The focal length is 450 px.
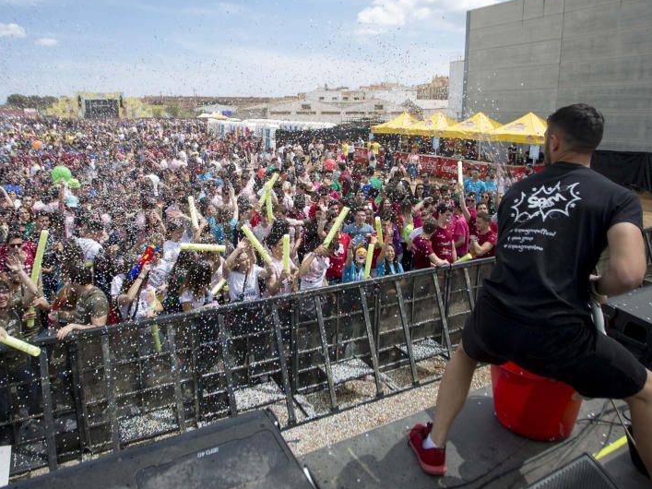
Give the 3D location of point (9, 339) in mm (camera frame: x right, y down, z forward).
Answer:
(-1914, 576, 2630)

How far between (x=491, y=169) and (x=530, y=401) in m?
13.3

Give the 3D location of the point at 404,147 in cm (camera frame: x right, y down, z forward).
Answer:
(456, -575, 2712)

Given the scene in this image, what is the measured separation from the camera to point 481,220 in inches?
248

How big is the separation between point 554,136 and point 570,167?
18 cm

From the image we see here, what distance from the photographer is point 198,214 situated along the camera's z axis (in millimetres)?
7228

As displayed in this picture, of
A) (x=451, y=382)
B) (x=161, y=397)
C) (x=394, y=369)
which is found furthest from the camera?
(x=394, y=369)

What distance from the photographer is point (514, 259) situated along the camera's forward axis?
2.04 m

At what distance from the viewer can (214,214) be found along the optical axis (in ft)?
24.0

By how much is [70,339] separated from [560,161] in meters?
3.02

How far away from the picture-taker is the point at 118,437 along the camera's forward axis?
3.03 m

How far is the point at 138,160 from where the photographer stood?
1761 centimetres

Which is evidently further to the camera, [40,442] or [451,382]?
[40,442]

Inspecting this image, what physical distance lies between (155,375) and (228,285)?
151cm

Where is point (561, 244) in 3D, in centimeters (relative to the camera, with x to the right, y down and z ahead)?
(96, 0, 193)

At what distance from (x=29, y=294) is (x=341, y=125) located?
3408 centimetres

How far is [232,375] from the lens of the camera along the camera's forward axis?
3613 mm

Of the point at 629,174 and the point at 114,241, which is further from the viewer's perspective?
the point at 629,174

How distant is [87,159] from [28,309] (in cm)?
1609

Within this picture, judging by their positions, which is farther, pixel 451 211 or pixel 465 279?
pixel 451 211

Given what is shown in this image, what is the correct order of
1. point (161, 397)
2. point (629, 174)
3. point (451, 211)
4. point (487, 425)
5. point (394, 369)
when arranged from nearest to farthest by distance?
point (487, 425)
point (161, 397)
point (394, 369)
point (451, 211)
point (629, 174)

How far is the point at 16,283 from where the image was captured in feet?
14.1

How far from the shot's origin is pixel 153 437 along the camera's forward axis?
327 cm
